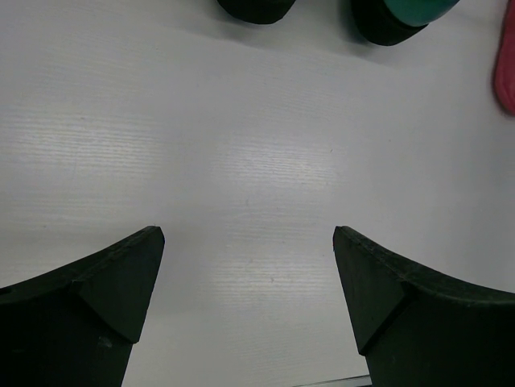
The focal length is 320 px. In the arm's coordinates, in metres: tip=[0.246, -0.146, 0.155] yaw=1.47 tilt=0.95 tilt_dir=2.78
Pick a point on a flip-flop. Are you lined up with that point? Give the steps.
Flip-flop: at (501, 89)
Going straight down, the gripper lands at: (200, 218)
Error right in the image ≈ 0.384 m
Error up in the image ≈ 0.157 m
Image right, in the arm's axes = (cos(yaw), sin(yaw)) = (cos(1.47), sin(1.47)) = (0.101, 0.995)
Image up, in the arm's axes = (-sin(yaw), cos(yaw)) = (-0.995, 0.101)
Move = error right · image right + error up · image up = 0.384 · (0.101, 0.995) + 0.157 · (-0.995, 0.101) = (-0.117, 0.398) m
New position = tip + move = (0.246, -0.146) + (-0.117, 0.398) = (0.129, 0.252) m
Length of the move = √((-0.117)² + 0.398²) = 0.415 m
Lined up (within 0.02 m)? 0.415 ≥ 0.02, so no
